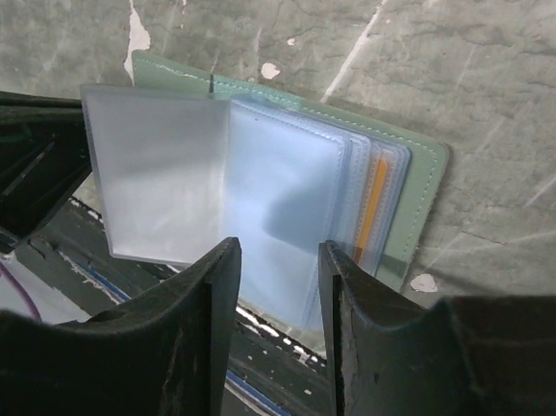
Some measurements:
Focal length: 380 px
From where this photo was taken, how far away is the surface at <256, 198>?
(1) 94 millimeters
(2) 166 millimeters
-> 2
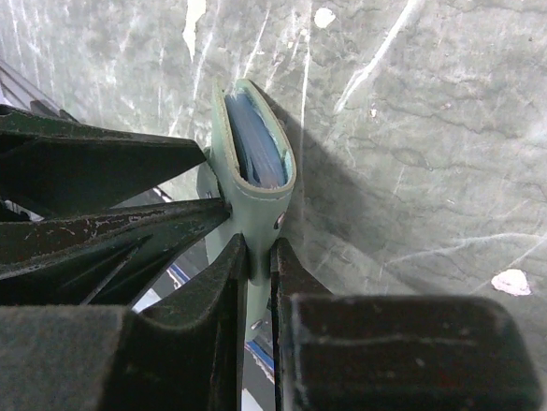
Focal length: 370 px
From where this photo was taken, how far away is the surface at <100, 300>?
(1) 308 millimeters
(2) 151 millimeters
(3) 631 millimeters
-> 2
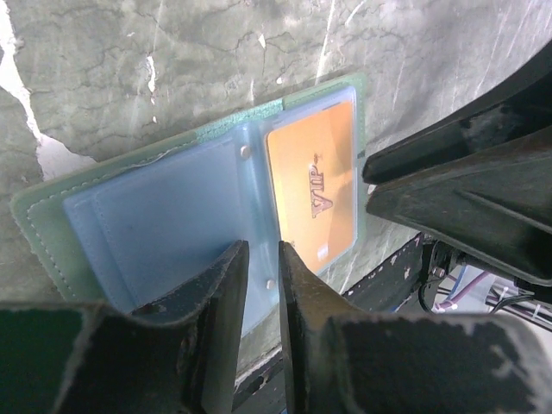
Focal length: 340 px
From where this photo was taken, how far away is the surface at <385, 188>?
(1) 49 millimeters
(2) 145 millimeters
(3) 248 millimeters
(4) 84 millimeters
-> 2
